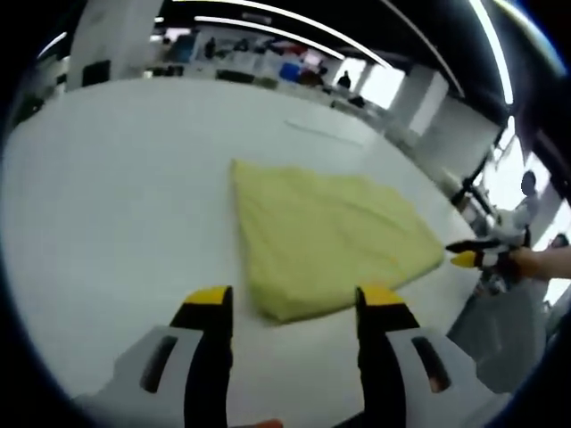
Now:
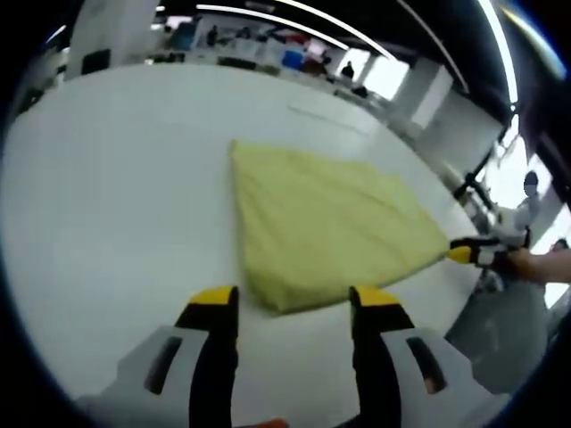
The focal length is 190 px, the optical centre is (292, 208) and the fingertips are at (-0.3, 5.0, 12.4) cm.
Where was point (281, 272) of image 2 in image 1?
[282, 285]
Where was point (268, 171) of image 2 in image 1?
[269, 190]
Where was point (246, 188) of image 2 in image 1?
[247, 207]
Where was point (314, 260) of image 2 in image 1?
[313, 273]
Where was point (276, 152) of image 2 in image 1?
[275, 171]
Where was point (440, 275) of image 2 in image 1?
[437, 281]
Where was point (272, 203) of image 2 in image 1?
[273, 220]
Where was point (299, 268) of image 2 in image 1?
[298, 281]
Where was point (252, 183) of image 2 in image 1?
[253, 202]
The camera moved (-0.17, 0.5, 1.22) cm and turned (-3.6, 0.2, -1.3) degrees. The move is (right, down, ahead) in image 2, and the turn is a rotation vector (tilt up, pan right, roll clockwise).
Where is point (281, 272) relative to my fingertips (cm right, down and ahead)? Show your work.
Match in image 1: (282, 285)
Lens distortion: small
Without the rotation = (282, 285) rotated by (3.6, -0.2, 1.3) degrees = (280, 271)
Parallax in x = 280 − 281 = -1 px, too small to triangulate
Depth by eye ≈ 14.2 cm
Right of the camera ≈ -0.9 cm
Down from the camera ≈ 5.0 cm
From the fingertips = (right, down, depth) − fingertips = (-0.9, 5.0, 14.2) − (-0.3, 5.0, 12.4) = (-0.6, 0.0, 1.8) cm
Between the fingers? no
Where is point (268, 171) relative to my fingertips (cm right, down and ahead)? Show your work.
Match in image 1: (269, 190)
Lens distortion: small
Without the rotation = (269, 190) rotated by (3.6, -0.2, 1.3) degrees = (269, 177)
Parallax in y = 177 − 171 = 6 px, too small to triangulate
Depth by eye ≈ 21.6 cm
Right of the camera = (x − centre x) × depth ÷ focal length = (268 − 292) × 21.6 ÷ 190 = -2.7 cm
Down from the camera = (y − centre y) × depth ÷ focal length = (171 − 208) × 21.6 ÷ 190 = -4.2 cm
From the fingertips = (right, down, depth) − fingertips = (-2.7, -4.2, 21.6) − (-0.3, 5.0, 12.4) = (-2.4, -9.2, 9.2) cm
Between the fingers? no
